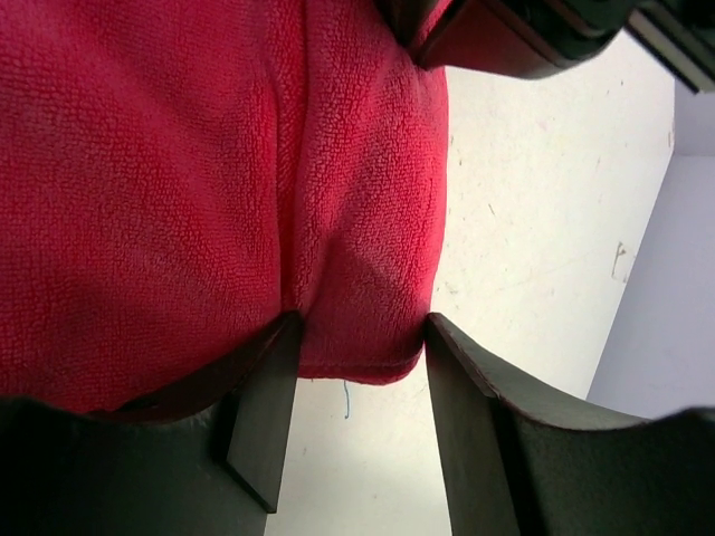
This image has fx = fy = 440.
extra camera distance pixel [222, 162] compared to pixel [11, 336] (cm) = 2.6
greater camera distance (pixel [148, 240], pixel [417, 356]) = pixel [417, 356]
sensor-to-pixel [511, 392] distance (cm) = 8.3
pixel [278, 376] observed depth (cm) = 11.6
